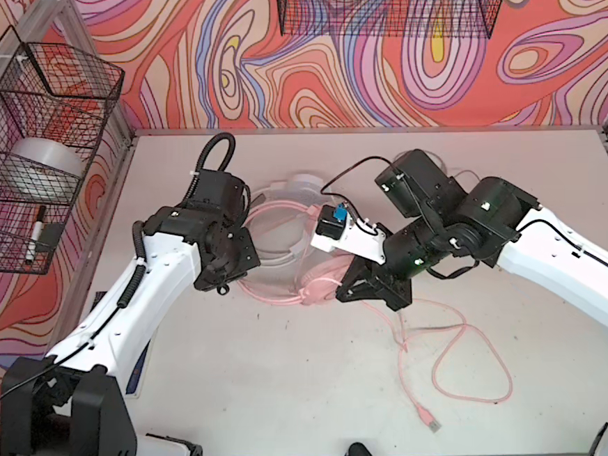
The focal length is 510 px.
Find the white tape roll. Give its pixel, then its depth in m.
(33, 167), 0.709 m
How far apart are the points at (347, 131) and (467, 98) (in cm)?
30.4
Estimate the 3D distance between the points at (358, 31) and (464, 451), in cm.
81.7
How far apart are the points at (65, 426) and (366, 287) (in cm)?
36.5
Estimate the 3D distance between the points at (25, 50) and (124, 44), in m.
0.264
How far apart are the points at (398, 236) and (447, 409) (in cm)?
38.8
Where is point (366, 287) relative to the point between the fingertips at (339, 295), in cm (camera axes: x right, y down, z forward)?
3.6, -1.4, -1.1
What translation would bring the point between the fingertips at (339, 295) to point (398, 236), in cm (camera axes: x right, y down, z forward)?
7.3, -8.8, -7.5
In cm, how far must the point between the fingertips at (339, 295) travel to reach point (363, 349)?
26.0
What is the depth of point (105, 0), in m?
1.016
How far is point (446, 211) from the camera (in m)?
0.564
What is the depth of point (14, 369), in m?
0.421
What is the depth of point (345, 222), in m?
0.602
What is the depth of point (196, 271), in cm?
58.7
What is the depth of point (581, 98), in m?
1.239
